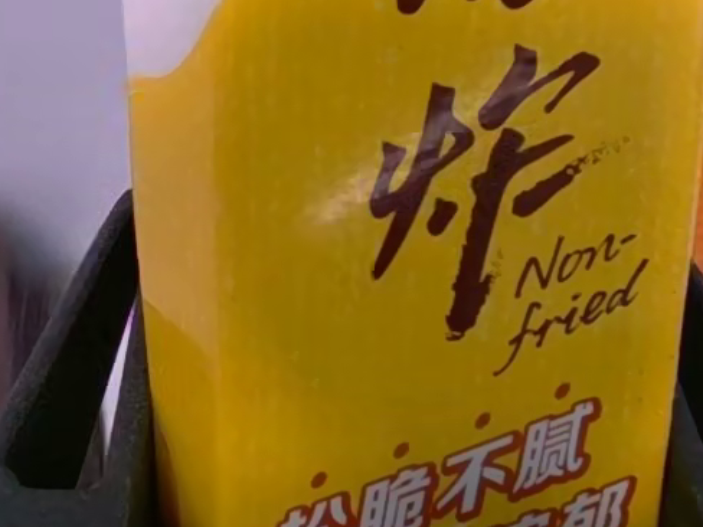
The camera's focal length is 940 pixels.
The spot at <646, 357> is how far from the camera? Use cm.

8.6 cm

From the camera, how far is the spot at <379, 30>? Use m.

0.070 m

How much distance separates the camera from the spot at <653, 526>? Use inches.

3.6 in

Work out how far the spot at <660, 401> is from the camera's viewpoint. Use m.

0.088 m

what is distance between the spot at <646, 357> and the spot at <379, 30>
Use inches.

1.5 in

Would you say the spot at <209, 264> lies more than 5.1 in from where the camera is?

Nope

